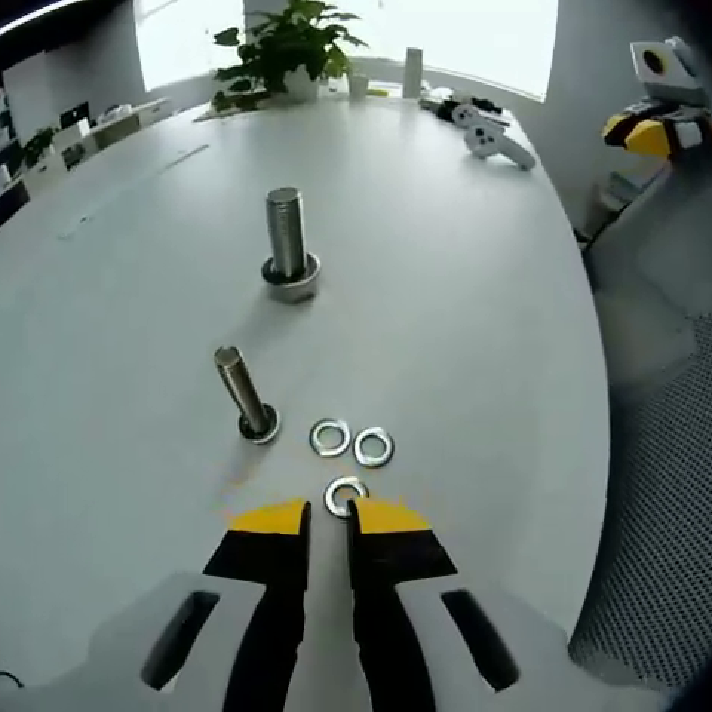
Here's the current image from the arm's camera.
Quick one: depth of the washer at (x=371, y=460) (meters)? 0.14
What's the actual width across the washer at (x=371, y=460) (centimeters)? 2
